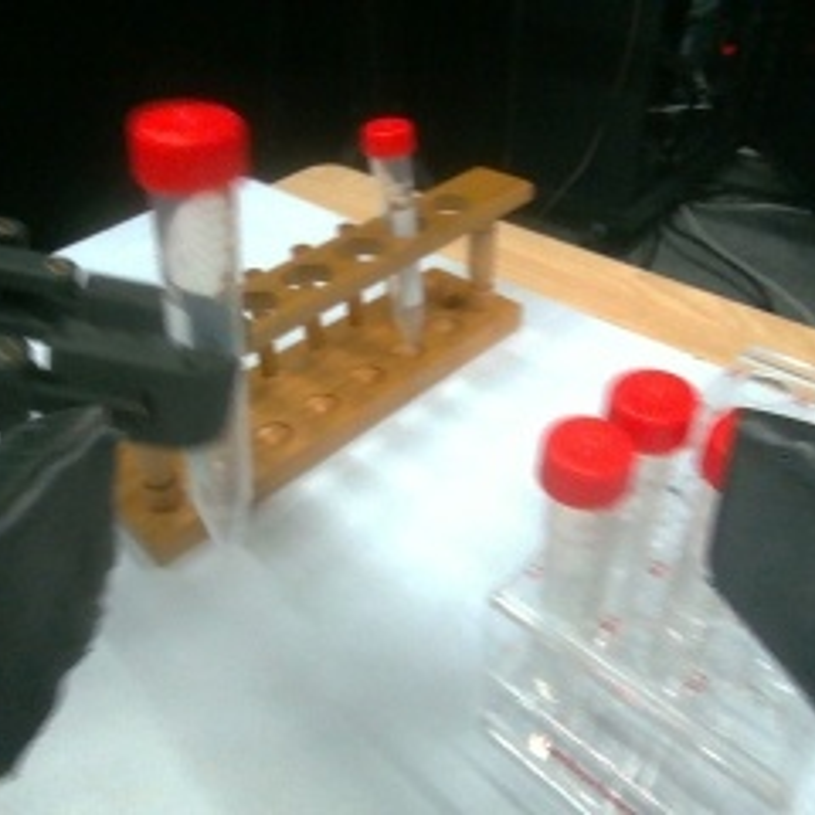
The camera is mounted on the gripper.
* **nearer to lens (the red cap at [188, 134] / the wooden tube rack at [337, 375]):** The red cap.
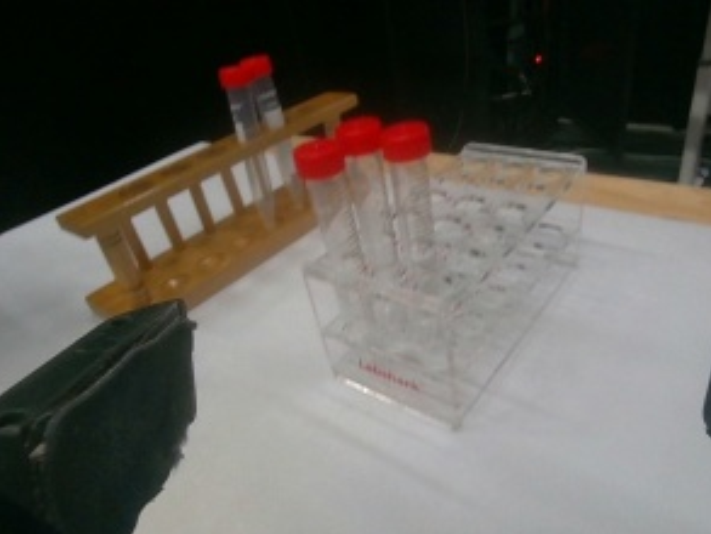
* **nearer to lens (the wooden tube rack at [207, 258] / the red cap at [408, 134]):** The red cap.
